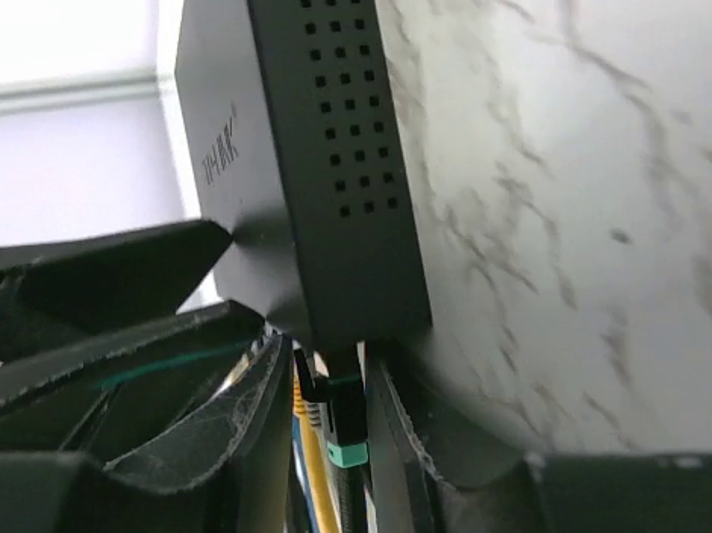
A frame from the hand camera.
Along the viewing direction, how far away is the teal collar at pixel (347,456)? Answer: Roughly 14.7 cm.
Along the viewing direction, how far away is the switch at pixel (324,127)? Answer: Roughly 11.5 cm.
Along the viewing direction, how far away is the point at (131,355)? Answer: Roughly 13.9 cm.
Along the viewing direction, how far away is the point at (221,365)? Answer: Roughly 15.3 cm.
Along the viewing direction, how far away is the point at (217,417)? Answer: Roughly 9.1 cm.
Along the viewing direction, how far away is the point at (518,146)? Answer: Roughly 8.3 cm.
